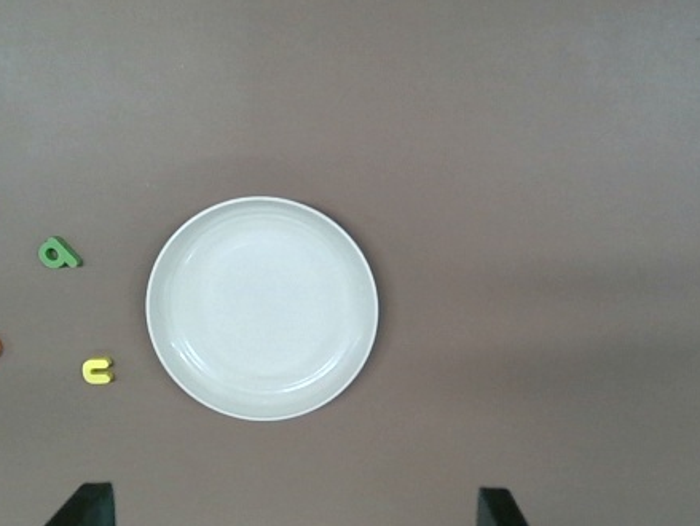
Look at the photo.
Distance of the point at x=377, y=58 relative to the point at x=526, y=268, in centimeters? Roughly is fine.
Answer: 22 centimeters
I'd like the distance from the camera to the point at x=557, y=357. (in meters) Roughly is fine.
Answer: 0.56 meters
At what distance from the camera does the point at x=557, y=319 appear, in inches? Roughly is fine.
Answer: 22 inches
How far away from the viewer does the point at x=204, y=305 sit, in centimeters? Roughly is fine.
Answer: 55 centimeters
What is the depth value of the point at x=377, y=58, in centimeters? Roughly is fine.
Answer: 52 centimeters
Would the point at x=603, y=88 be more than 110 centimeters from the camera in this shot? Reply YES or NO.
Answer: NO
